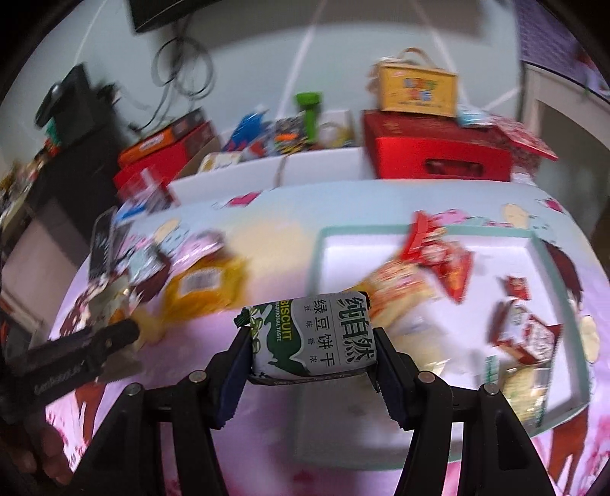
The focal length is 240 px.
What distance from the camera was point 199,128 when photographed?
0.548m

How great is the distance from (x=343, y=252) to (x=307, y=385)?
0.493 ft

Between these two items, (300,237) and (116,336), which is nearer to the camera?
(116,336)

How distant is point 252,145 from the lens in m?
0.534

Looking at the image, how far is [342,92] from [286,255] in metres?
0.539

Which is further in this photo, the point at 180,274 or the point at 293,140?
the point at 293,140

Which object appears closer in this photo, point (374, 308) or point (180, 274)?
point (374, 308)

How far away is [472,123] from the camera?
0.381m

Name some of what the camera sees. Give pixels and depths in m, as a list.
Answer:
- yellow packet (202,290): 0.215 m
- red packet (442,260): 0.195 m
- table stand red boxes (439,157): 0.373 m
- yellow carry box (418,88): 0.393 m
- green dumbbell (311,111): 0.531 m

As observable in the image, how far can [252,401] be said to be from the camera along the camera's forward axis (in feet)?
0.584

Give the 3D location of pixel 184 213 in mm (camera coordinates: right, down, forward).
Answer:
(-236, -106, 392)

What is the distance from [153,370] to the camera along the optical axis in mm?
205

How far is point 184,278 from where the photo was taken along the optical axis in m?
0.224

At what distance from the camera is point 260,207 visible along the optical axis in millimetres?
352

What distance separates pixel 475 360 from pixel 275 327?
18.0 centimetres

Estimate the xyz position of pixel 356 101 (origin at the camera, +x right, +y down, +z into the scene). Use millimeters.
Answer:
(134, -470, 527)

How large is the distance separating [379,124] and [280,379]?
520mm

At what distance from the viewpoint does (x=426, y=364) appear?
0.137 m
